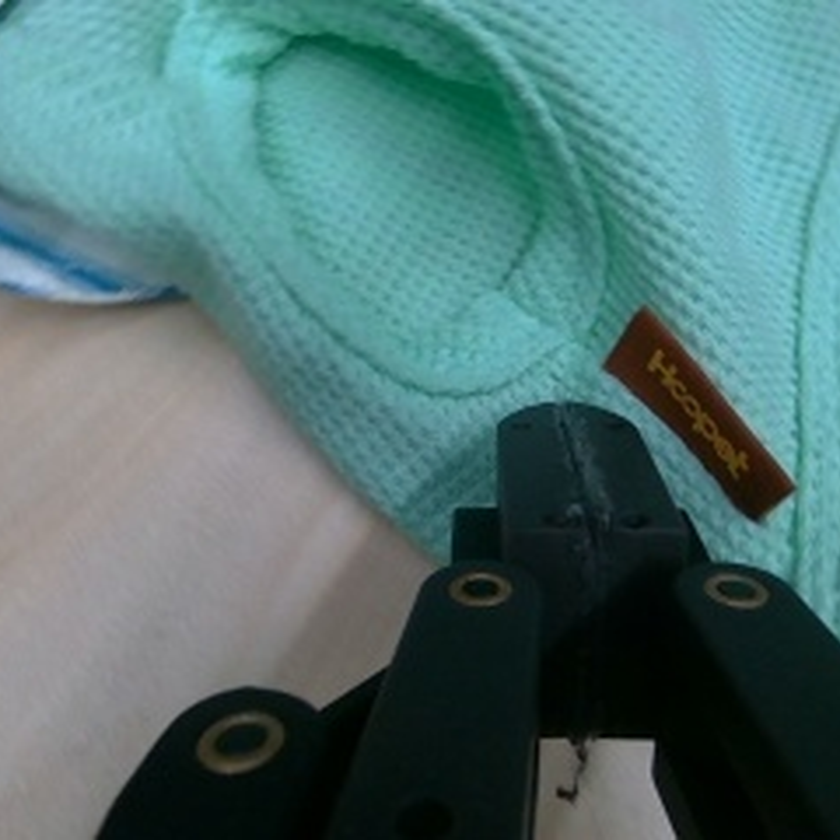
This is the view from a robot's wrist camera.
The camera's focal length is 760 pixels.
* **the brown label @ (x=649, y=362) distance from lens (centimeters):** 9.4
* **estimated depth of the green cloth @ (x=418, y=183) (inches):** 4.2
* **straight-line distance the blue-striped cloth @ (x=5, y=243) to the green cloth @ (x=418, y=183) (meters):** 0.068
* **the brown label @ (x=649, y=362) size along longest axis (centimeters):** 2.8
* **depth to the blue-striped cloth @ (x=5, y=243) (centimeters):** 11.8
